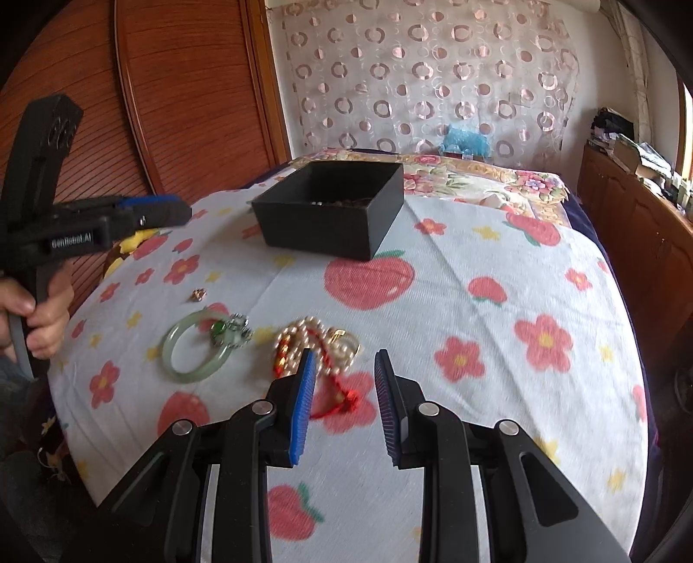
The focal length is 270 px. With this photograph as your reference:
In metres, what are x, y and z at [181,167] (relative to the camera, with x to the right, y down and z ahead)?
(-0.638, -0.486, 0.816)

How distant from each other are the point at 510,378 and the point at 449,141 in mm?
2025

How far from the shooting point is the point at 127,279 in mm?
298

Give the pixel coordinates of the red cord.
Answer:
(351, 400)

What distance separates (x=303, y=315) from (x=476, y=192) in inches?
39.82

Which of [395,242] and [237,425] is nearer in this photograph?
[237,425]

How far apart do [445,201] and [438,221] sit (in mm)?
59

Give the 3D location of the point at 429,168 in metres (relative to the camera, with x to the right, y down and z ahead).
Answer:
(0.409, -0.599, 1.150)

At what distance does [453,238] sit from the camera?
10.24 inches

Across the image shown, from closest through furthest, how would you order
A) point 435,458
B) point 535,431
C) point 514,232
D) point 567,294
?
point 435,458
point 535,431
point 567,294
point 514,232

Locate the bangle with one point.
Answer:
[197, 346]

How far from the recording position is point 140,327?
223 mm

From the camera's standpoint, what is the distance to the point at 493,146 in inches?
60.55

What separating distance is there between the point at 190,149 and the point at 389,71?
153.9 cm

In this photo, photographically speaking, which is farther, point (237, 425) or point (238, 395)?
point (238, 395)

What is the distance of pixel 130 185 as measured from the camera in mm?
655

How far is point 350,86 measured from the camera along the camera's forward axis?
1.62 meters

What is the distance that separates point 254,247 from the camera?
294mm

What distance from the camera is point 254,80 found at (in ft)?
3.19
